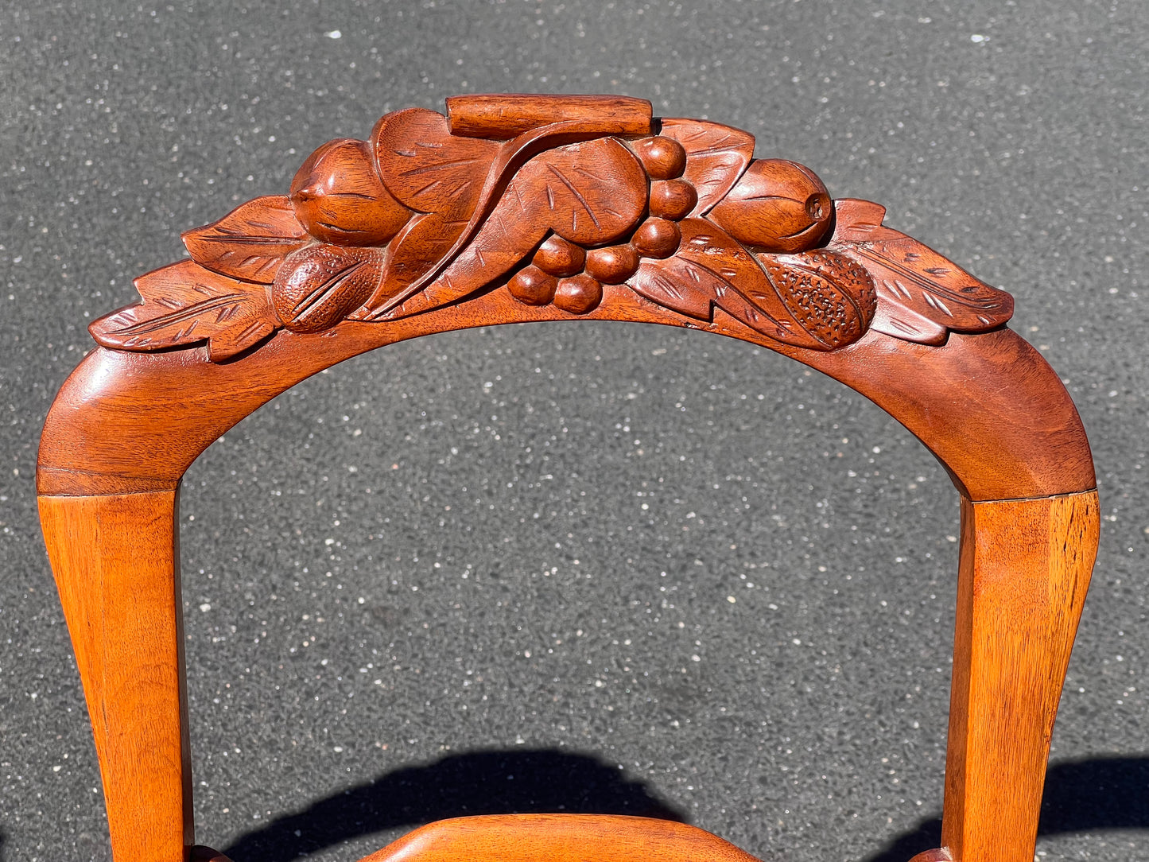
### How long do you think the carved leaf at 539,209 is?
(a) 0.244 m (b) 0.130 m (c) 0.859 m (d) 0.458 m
b

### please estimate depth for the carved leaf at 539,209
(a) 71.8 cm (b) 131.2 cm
a

